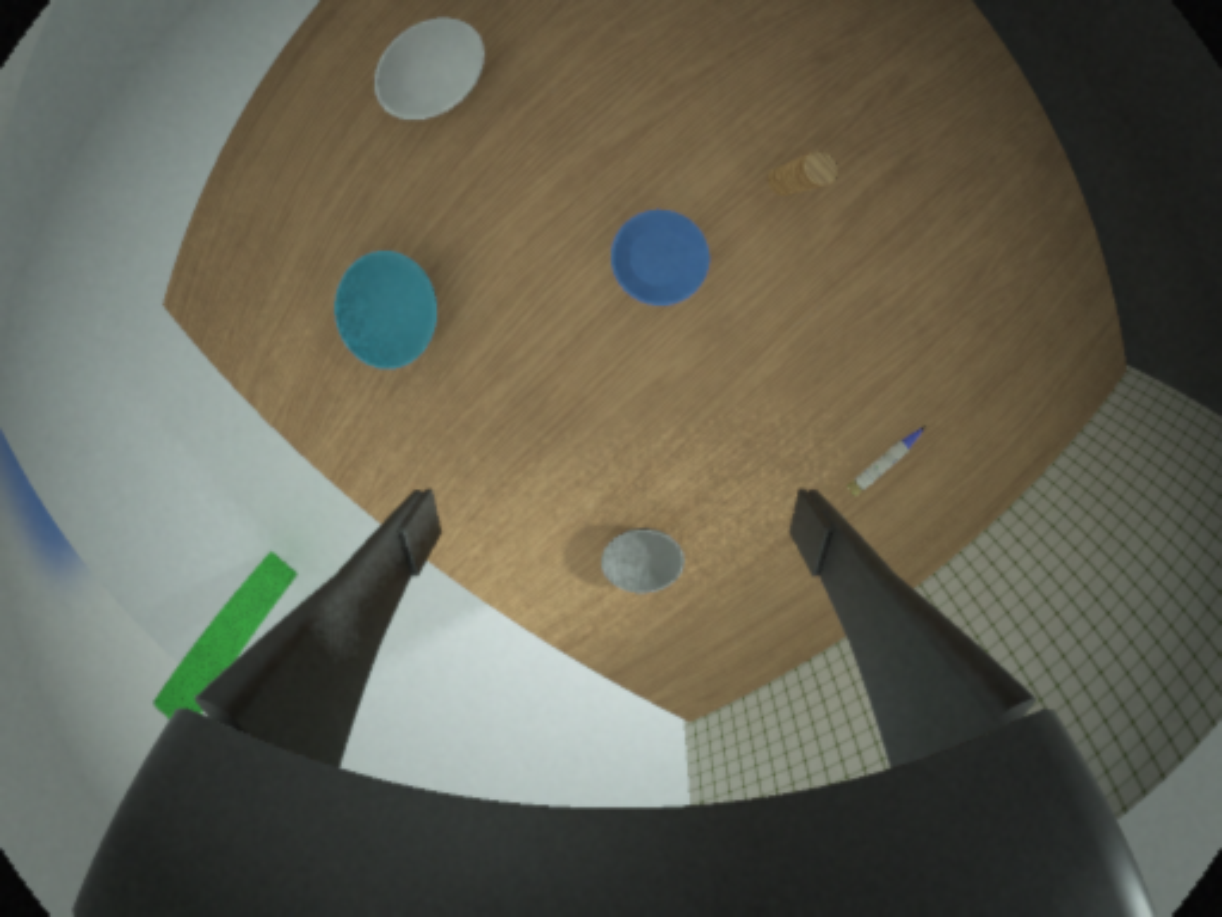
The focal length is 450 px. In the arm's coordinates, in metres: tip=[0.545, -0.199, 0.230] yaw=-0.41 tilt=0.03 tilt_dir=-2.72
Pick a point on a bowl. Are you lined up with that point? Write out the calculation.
Bowl: at (659, 256)
Where the gripper would land: (622, 325)
Gap right in the image ≈ 0.030 m
Gap up in the image ≈ 0.060 m
Image right, in the arm's axes = (cos(yaw), sin(yaw)) = (cos(-0.41), sin(-0.41)) = (0.917, -0.399)
Image up, in the arm's axes = (-sin(yaw), cos(yaw)) = (0.399, 0.917)
Move = gap right × image right + gap up × image up = 0.030 × (0.917, -0.399) + 0.060 × (0.399, 0.917) = (0.051, 0.043) m
Target = tip + move = (0.545, -0.199) + (0.051, 0.043) = (0.596, -0.156) m
Distance to move = √(0.051² + 0.043²) = 0.067 m
Lined up (within 0.02 m)? 0.067 ≥ 0.02, so no
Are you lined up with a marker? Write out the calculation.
Marker: at (884, 462)
Where the gripper would land: (622, 325)
Gap right in the image ≈ 0.270 m
Gap up in the image ≈ -0.120 m
Image right, in the arm's axes = (cos(yaw), sin(yaw)) = (cos(-0.41), sin(-0.41)) = (0.917, -0.399)
Image up, in the arm's axes = (-sin(yaw), cos(yaw)) = (0.399, 0.917)
Move = gap right × image right + gap up × image up = 0.270 × (0.917, -0.399) + (-0.120) × (0.399, 0.917) = (0.200, -0.218) m
Target = tip + move = (0.545, -0.199) + (0.200, -0.218) = (0.745, -0.417) m
Distance to move = √(0.200² + (-0.218)²) = 0.296 m
Lined up (within 0.02 m)? 0.296 ≥ 0.02, so no
